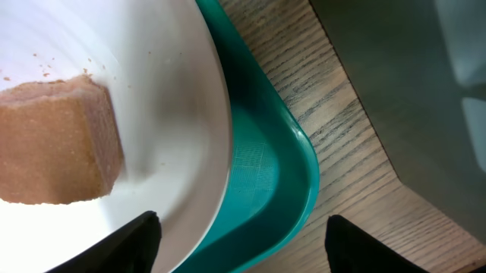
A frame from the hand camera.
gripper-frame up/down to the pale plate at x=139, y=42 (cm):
6 up
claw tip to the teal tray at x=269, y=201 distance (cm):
4
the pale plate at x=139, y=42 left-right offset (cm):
4 to the left
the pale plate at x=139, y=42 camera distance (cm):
9
